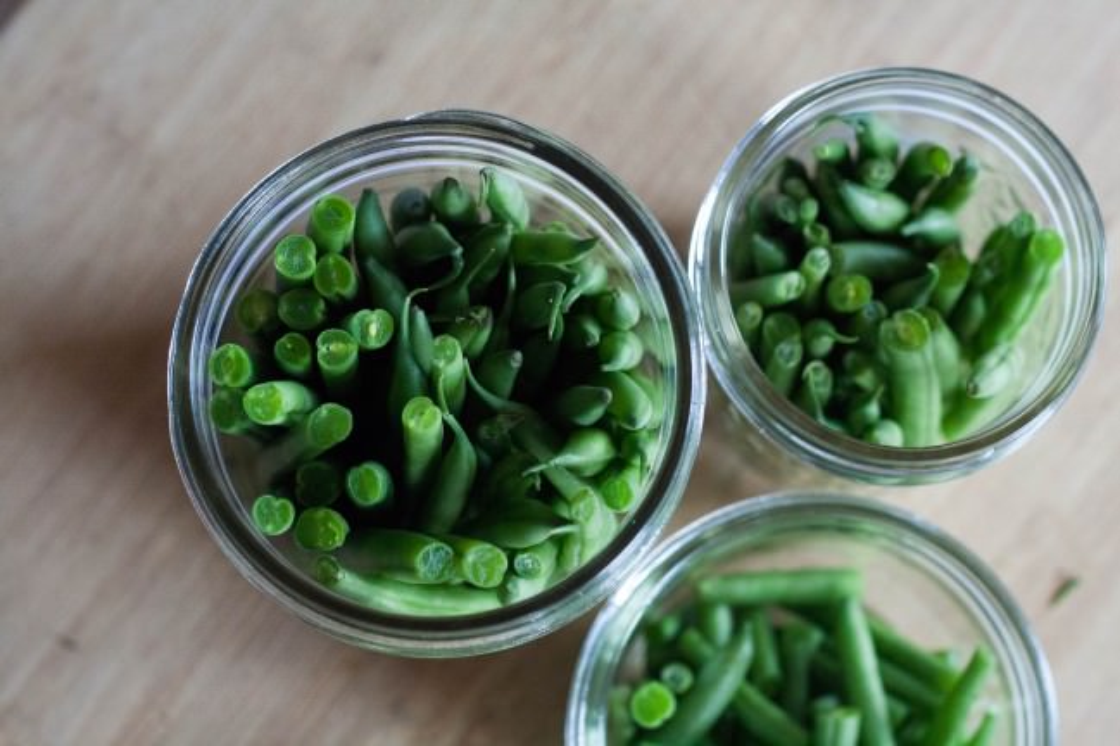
camera distance: pixel (663, 114) less than the jar filled with chopped green beans at (439, 385)?

No.

What's the distance to the green bean at (404, 593) from the camera position (cm)?

38.4

If I'm looking through this camera, how far away is the clear glass at (390, 173) (cm)?

41.6

Which would the camera see as farther away: pixel (428, 66) or pixel (401, 391)?

pixel (428, 66)

Checking: how far is pixel (118, 529) from my camera right now (cm)?

43.3

In three-dimensional space, how far apart are the clear glass at (390, 173) and pixel (118, 529) (cm)?

9.7

Between the green bean at (404, 593) and the jar filled with chopped green beans at (439, 385), how far is it (cm)?

4.1

